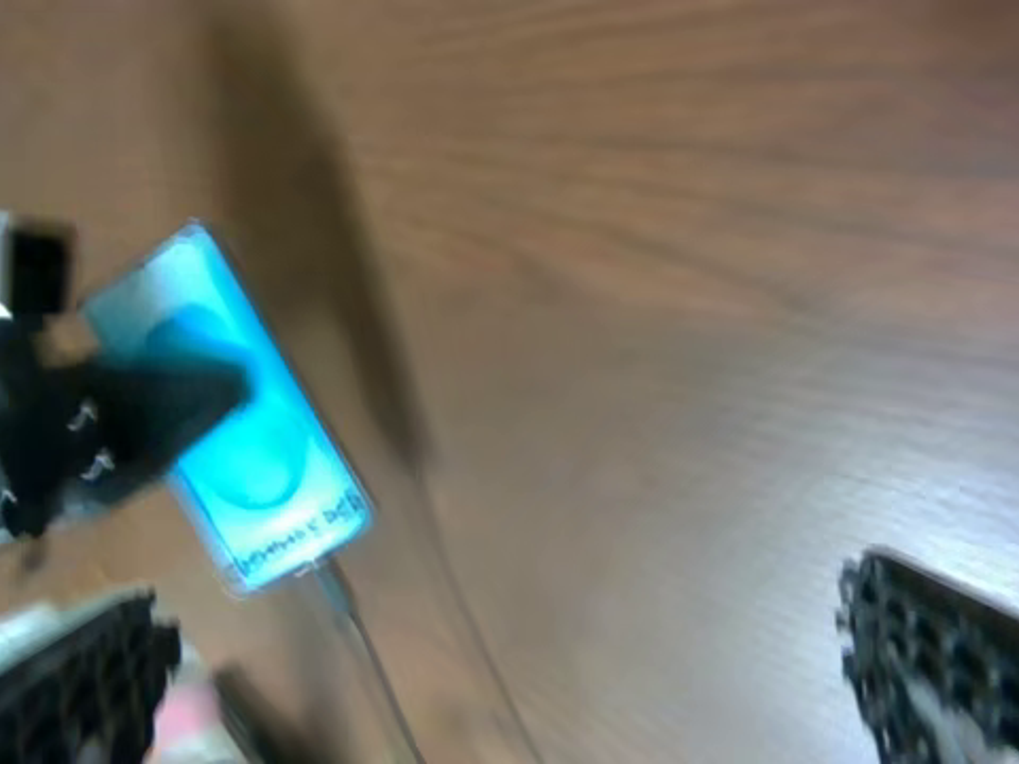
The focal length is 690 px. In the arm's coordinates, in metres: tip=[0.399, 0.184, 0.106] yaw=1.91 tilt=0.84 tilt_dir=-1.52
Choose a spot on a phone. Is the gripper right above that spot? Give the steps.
Phone: at (274, 497)
Spot straight below the gripper: (821, 449)
Error right in the image ~ -0.202 m
Error up in the image ~ -0.060 m
Image right, in the arm's axes = (cos(yaw), sin(yaw)) = (cos(1.91), sin(1.91)) = (-0.333, 0.943)
Image up, in the arm's axes = (-sin(yaw), cos(yaw)) = (-0.943, -0.333)
Move = error right * image right + error up * image up = -0.202 * (-0.333, 0.943) + (-0.060) * (-0.943, -0.333) = (0.124, -0.171) m
Target = tip + move = (0.399, 0.184) + (0.124, -0.171) = (0.523, 0.013) m
Distance to move = sqrt(0.124**2 + (-0.171)**2) = 0.211 m
Lined up (within 0.02 m)? 0.211 >= 0.02, so no
